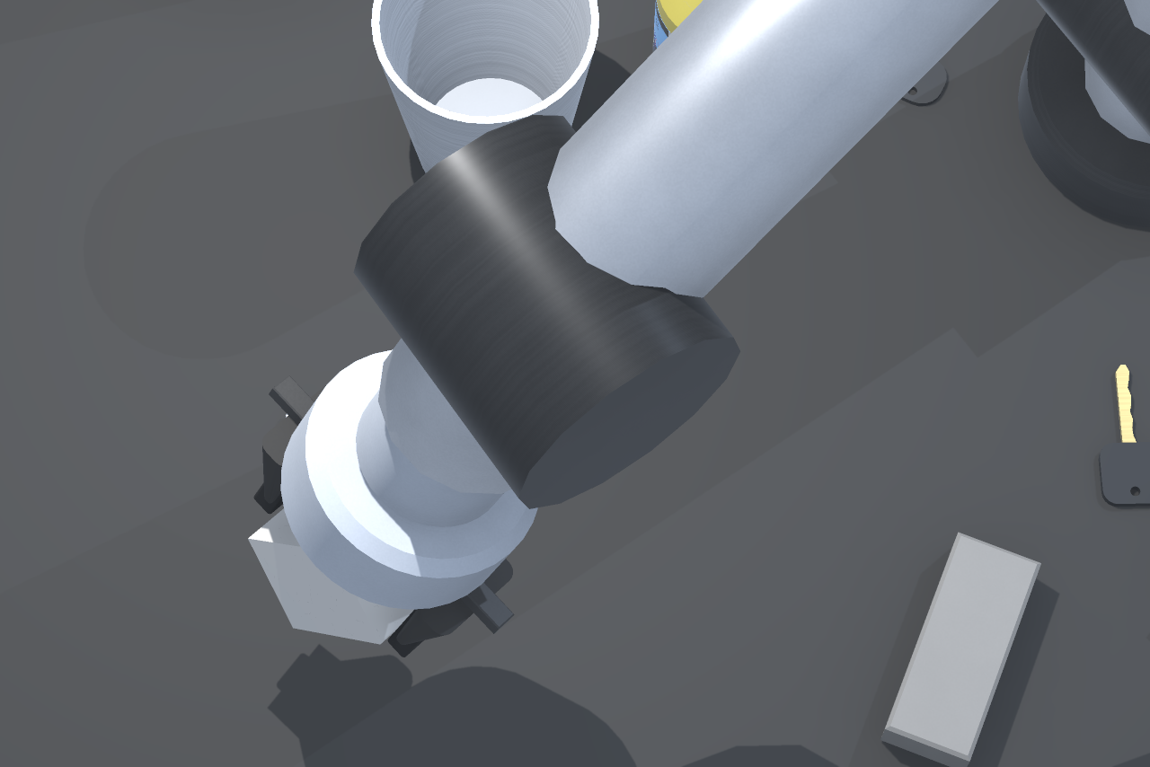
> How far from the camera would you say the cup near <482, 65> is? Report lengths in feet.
~4.3 feet
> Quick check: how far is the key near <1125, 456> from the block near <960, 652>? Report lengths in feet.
~0.4 feet
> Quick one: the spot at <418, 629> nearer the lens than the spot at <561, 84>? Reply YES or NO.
YES
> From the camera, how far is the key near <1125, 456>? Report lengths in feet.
~4.1 feet
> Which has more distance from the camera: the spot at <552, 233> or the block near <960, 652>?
the block near <960, 652>
